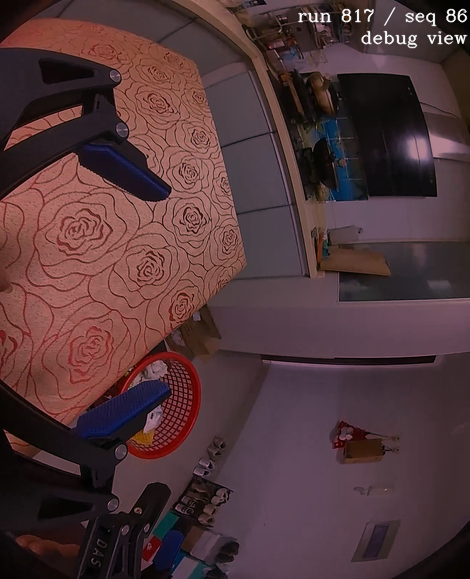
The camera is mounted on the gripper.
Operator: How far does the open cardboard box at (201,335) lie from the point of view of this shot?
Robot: 116.7 cm
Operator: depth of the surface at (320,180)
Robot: 108.0 cm
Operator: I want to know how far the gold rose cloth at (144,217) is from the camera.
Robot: 31.0 cm
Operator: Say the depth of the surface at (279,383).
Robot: 222.7 cm
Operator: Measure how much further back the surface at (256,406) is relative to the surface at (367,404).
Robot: 46.3 cm
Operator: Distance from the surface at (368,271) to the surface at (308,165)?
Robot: 67.3 cm
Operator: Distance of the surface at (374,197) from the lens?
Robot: 111.0 cm
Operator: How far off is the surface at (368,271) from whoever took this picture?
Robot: 96.9 cm
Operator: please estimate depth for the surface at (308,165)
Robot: 107.3 cm
